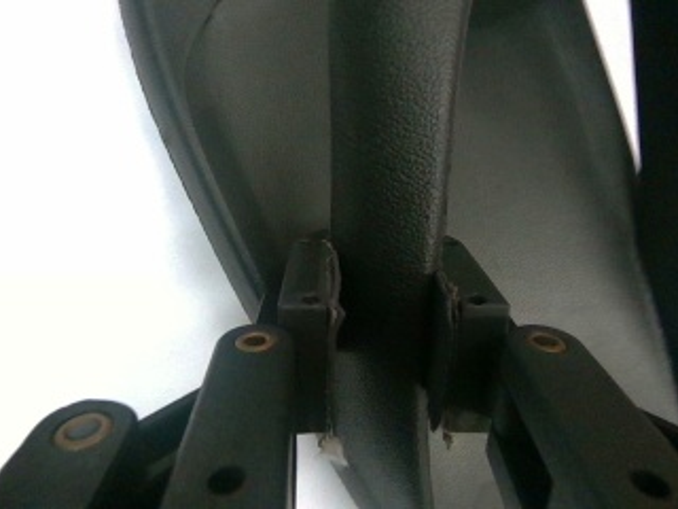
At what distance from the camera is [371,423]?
0.312ft

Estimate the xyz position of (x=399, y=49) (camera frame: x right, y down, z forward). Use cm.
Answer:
(1.0, -3.3, 7.4)

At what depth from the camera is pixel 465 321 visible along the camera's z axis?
7.5cm

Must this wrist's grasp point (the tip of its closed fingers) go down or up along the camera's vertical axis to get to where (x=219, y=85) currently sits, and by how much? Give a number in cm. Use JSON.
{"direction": "up", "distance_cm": 4.6}

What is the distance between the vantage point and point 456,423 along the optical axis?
0.082 m

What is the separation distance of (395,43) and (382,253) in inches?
1.39

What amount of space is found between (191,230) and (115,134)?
0.035 metres

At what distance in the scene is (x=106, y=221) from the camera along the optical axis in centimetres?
13.3

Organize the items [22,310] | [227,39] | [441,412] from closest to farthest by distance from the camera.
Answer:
1. [441,412]
2. [227,39]
3. [22,310]

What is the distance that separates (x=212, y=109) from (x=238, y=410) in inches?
2.93

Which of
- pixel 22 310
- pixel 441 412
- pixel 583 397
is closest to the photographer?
pixel 583 397

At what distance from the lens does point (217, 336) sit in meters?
0.138

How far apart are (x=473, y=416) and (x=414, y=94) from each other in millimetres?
56

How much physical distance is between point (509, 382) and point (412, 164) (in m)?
0.039

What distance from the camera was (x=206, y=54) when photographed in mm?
104

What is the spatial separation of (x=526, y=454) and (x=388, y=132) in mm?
55

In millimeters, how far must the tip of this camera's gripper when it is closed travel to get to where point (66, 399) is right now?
100

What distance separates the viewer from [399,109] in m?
0.077

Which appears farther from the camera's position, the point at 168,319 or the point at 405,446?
the point at 168,319

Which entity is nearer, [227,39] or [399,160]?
[399,160]

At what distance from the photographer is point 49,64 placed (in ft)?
0.423

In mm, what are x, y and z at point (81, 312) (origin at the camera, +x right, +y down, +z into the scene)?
(-77, 17, 134)

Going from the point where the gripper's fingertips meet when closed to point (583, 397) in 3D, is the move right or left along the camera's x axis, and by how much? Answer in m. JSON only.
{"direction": "right", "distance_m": 0.024}

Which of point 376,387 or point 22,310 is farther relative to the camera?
point 22,310

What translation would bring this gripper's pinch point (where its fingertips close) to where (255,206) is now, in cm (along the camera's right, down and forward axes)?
(-2.9, -1.8, 0.2)

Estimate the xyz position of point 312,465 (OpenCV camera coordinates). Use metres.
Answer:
(-0.008, 0.064, 0.140)

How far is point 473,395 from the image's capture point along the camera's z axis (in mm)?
80
